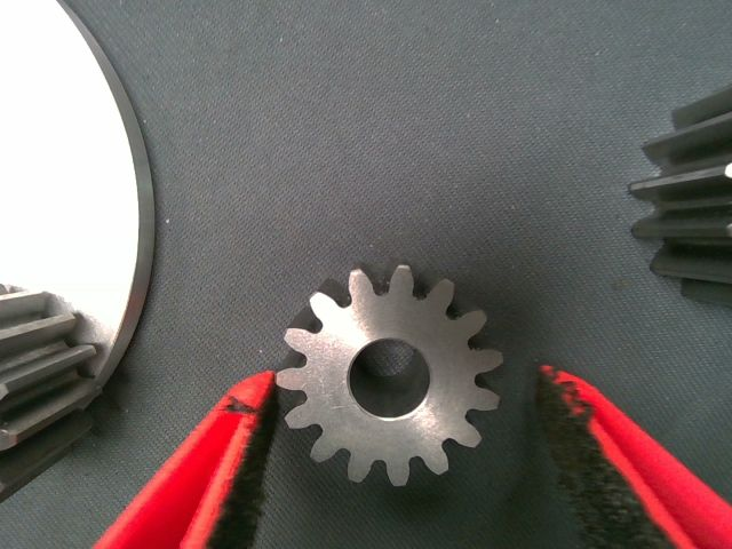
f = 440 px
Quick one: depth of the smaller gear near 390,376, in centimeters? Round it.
10 centimeters.
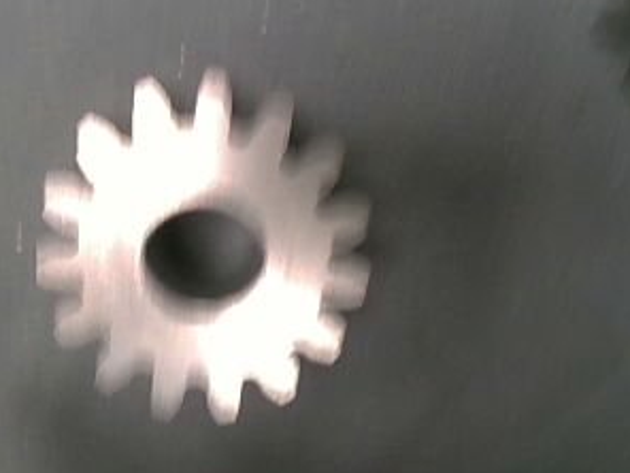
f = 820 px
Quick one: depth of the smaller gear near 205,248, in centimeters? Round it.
12 centimeters.
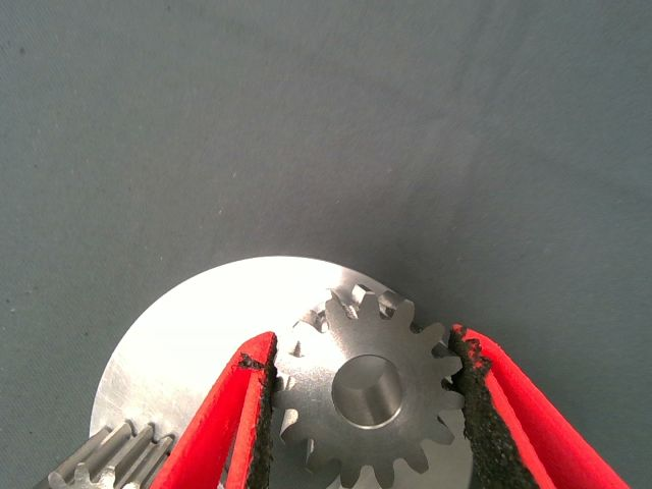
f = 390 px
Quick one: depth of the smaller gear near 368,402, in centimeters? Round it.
8 centimeters.
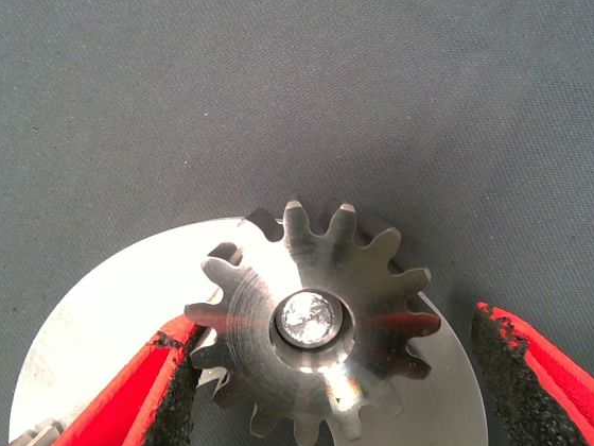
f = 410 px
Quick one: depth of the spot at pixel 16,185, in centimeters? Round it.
11 centimeters.
